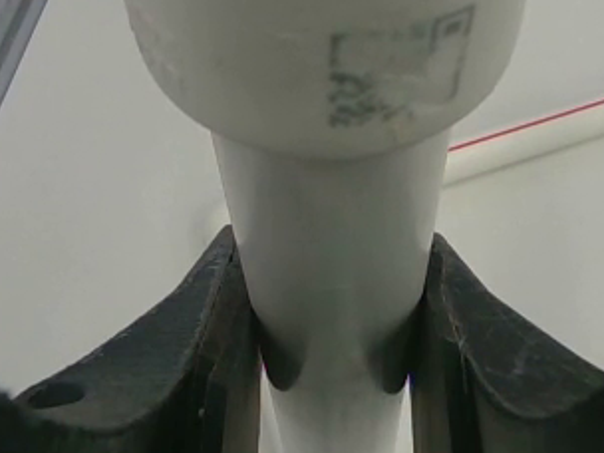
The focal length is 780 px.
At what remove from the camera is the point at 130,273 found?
45.5cm

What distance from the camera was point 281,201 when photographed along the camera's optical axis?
9.0cm

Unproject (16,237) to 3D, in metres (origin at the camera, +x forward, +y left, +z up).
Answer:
(0.472, 0.167, -0.006)

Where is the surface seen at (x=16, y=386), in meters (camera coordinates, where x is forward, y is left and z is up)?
(0.426, 0.148, -0.083)

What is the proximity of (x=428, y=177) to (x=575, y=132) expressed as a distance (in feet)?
1.364

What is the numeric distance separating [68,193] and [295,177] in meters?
0.424

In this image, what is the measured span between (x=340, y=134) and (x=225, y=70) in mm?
12

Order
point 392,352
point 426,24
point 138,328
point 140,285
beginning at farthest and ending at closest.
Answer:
1. point 140,285
2. point 392,352
3. point 138,328
4. point 426,24

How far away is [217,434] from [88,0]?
1.759 ft

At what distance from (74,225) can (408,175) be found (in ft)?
1.352

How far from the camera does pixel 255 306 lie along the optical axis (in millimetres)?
119

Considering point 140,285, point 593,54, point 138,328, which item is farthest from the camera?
point 593,54

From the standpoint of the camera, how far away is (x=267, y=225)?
0.316 ft

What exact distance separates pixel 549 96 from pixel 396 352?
1.343 feet

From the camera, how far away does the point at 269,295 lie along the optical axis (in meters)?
0.112

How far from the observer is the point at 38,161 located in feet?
1.636

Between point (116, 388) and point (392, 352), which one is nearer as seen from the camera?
point (116, 388)

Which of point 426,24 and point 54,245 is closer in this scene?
point 426,24

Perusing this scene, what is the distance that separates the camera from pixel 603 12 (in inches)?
20.85

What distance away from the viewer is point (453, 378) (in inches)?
3.27

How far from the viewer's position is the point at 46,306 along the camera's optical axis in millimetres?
448

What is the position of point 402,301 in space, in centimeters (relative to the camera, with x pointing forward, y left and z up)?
(11.4, -1.5, -1.1)

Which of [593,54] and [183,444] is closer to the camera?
[183,444]
